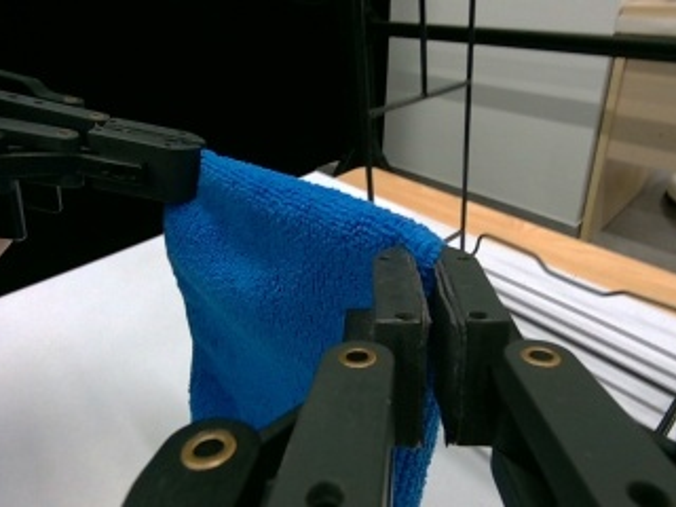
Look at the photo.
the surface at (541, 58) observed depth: 1333mm
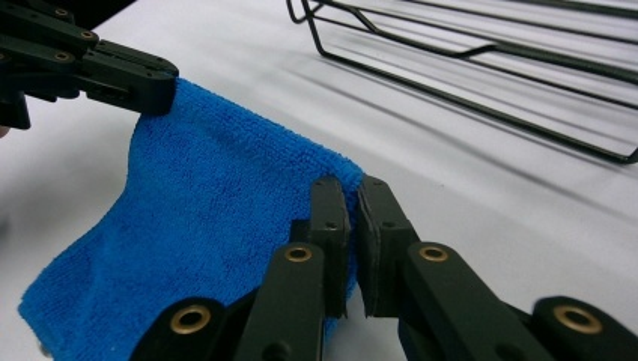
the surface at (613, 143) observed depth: 152mm
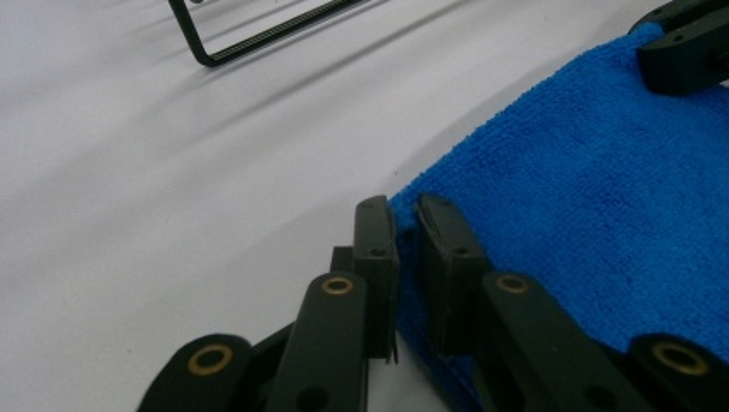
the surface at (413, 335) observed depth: 89mm
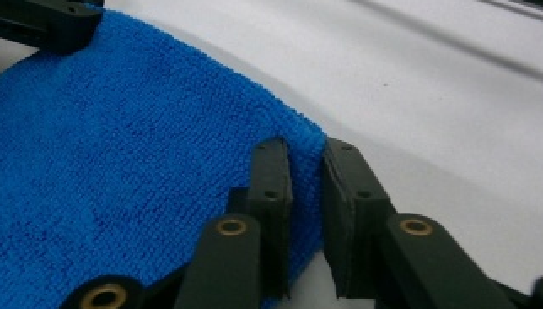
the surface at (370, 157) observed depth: 114mm
